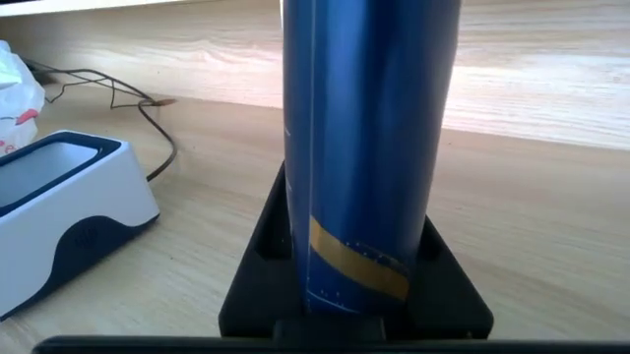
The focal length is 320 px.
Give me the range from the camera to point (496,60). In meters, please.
0.338
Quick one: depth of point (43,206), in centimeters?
18.6
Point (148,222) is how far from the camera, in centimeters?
24.9
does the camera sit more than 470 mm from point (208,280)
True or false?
False
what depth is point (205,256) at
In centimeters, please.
22.6
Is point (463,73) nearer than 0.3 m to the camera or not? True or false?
False
